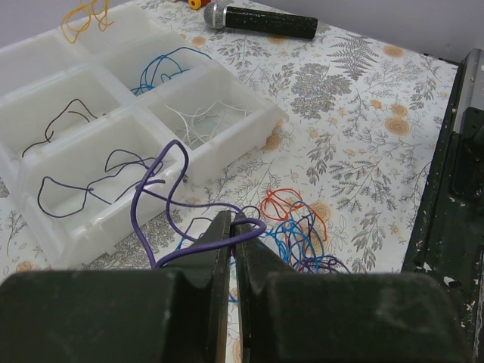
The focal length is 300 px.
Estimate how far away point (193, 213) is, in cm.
38.9
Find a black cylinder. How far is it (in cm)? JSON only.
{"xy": [247, 19], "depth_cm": 59.6}
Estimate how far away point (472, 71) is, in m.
0.569
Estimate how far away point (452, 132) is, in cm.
48.0
